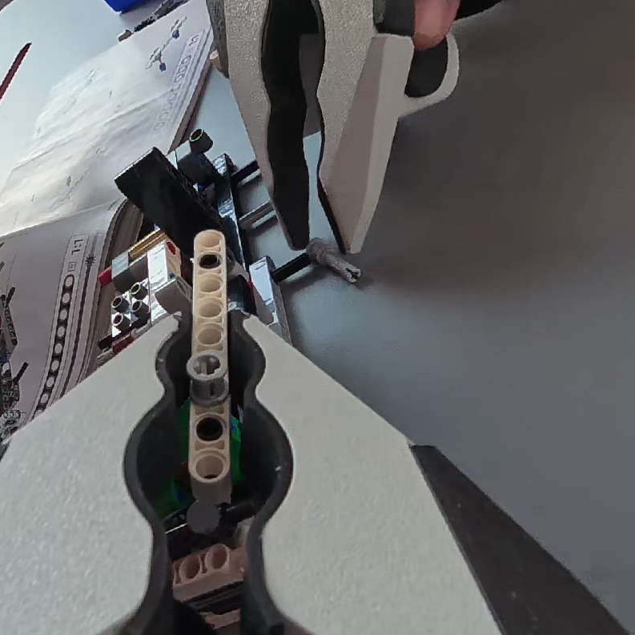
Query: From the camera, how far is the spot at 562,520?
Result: About 15.2 centimeters
